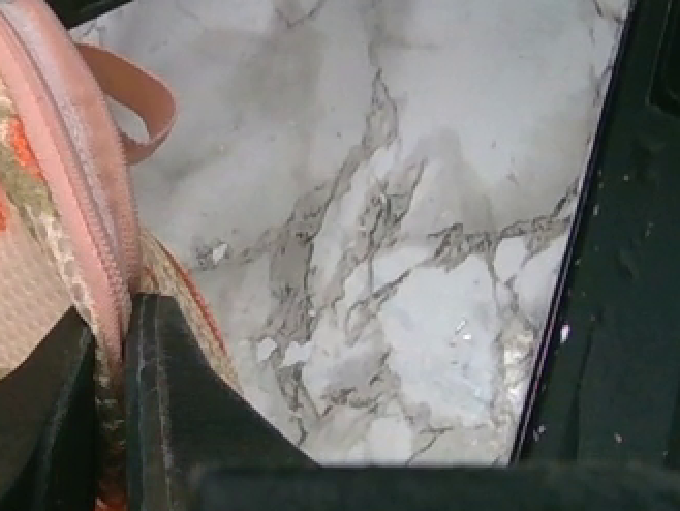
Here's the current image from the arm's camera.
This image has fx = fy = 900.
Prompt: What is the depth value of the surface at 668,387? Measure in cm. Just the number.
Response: 31.5

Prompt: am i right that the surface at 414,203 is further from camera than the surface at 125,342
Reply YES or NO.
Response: YES

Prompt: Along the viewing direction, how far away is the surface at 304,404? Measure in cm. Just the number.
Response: 29.9

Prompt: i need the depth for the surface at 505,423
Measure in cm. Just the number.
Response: 30.5

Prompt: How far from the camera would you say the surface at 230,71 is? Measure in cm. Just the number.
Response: 34.4

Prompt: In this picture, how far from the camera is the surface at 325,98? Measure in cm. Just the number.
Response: 34.4

